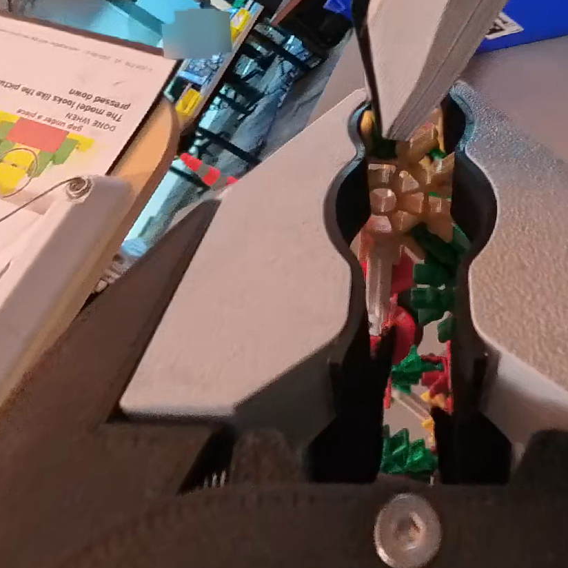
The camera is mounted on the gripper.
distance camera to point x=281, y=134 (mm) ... 4683
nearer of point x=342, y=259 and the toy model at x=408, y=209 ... point x=342, y=259
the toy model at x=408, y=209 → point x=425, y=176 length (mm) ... 8
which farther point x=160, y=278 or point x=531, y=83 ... point x=531, y=83
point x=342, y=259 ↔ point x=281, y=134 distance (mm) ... 4777
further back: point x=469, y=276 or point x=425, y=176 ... point x=425, y=176
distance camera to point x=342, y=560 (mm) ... 55
